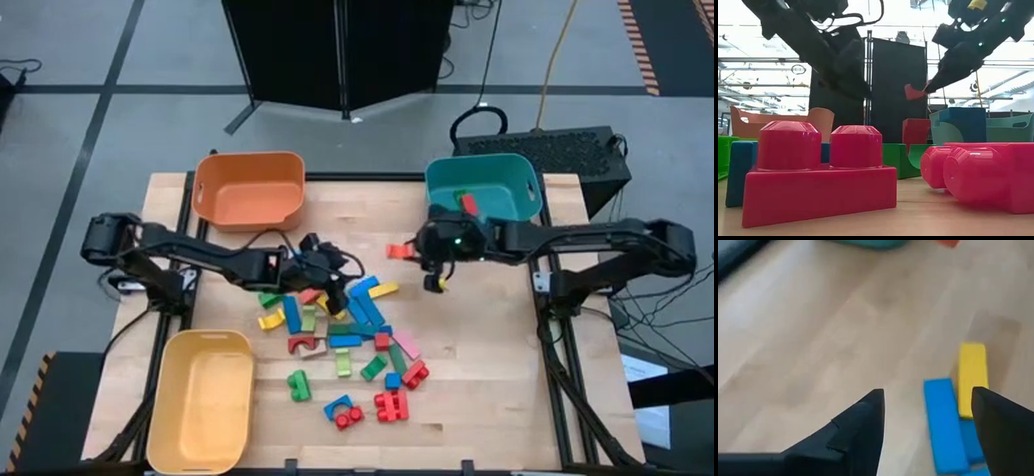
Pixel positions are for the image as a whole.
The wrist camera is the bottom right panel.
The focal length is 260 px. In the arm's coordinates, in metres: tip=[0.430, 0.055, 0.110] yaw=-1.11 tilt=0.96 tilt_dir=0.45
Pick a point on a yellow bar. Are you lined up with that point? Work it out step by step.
Yellow bar: pixel (973, 376)
Going straight down, the gripper lands at: (914, 465)
Error right in the picture ≈ 0.052 m
Error up in the picture ≈ 0.069 m
Picture right, in the arm's axes = (cos(yaw), sin(yaw)) = (cos(-1.11), sin(-1.11)) = (0.445, -0.896)
Picture up, in the arm's axes = (-sin(yaw), cos(yaw)) = (0.896, 0.445)
Move = error right × picture right + error up × picture up = 0.052 × (0.445, -0.896) + 0.069 × (0.896, 0.445) = (0.085, -0.016) m
New position = tip + move = (0.430, 0.055) + (0.085, -0.016) = (0.515, 0.039) m
Length of the move = √(0.085² + (-0.016)²) = 0.086 m
Lined up (within 0.02 m)? 0.086 ≥ 0.02, so no
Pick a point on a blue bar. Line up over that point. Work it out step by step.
Blue bar: pixel (943, 424)
Going straight down, the gripper lands at: (914, 465)
Error right in the picture ≈ 0.023 m
Error up in the picture ≈ 0.026 m
Picture right, in the arm's axes = (cos(yaw), sin(yaw)) = (cos(-1.11), sin(-1.11)) = (0.445, -0.896)
Picture up, in the arm's axes = (-sin(yaw), cos(yaw)) = (0.896, 0.445)
Move = error right × picture right + error up × picture up = 0.023 × (0.445, -0.896) + 0.026 × (0.896, 0.445) = (0.034, -0.009) m
New position = tip + move = (0.430, 0.055) + (0.034, -0.009) = (0.464, 0.046) m
Length of the move = √(0.034² + (-0.009)²) = 0.035 m
Already lined up (within 0.02 m)? 0.035 ≥ 0.02, so no
